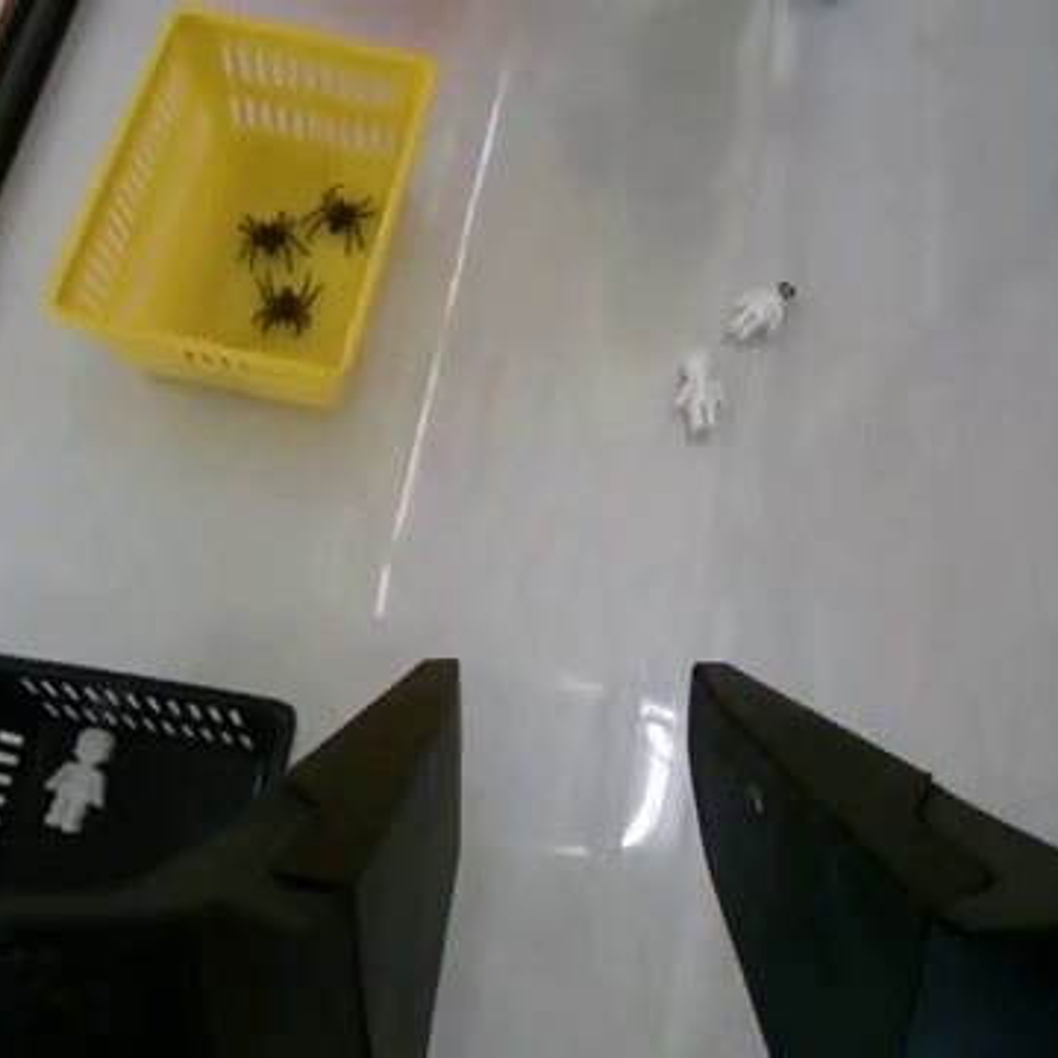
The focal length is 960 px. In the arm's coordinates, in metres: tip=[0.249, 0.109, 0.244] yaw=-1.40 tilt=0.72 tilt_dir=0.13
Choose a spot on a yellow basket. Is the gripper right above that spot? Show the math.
Yellow basket: at (242, 198)
Where the gripper would land: (504, 839)
Error right in the picture ≈ -0.113 m
Error up in the picture ≈ 0.267 m
Picture right, in the arm's axes = (cos(yaw), sin(yaw)) = (cos(-1.40), sin(-1.40)) = (0.170, -0.985)
Picture up, in the arm's axes = (-sin(yaw), cos(yaw)) = (0.985, 0.170)
Move = error right × picture right + error up × picture up = -0.113 × (0.170, -0.985) + 0.267 × (0.985, 0.170) = (0.244, 0.157) m
New position = tip + move = (0.249, 0.109) + (0.244, 0.157) = (0.493, 0.266) m
Length of the move = √(0.244² + 0.157²) = 0.290 m
Lined up (within 0.02 m)? 0.290 ≥ 0.02, so no
